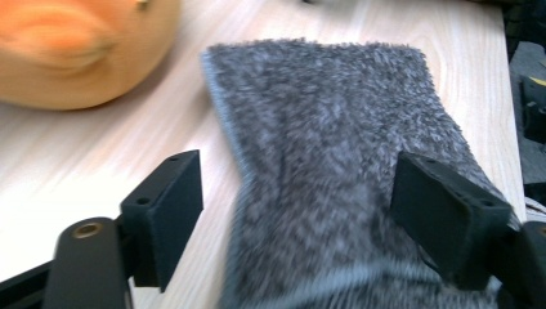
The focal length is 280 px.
| the point at <85, 25> distance from viewpoint | 10.7 centimeters |
| the point at <166, 241> distance from viewpoint | 7.2 centimeters |
| the point at <477, 81> distance from viewpoint | 19.5 centimeters |
| the point at <27, 125> distance from viewpoint | 15.5 centimeters |
| the point at <441, 222> distance from viewpoint | 7.6 centimeters |
| the point at <348, 170> distance from viewpoint | 12.5 centimeters |
| the point at <175, 84> camera depth | 17.7 centimeters |
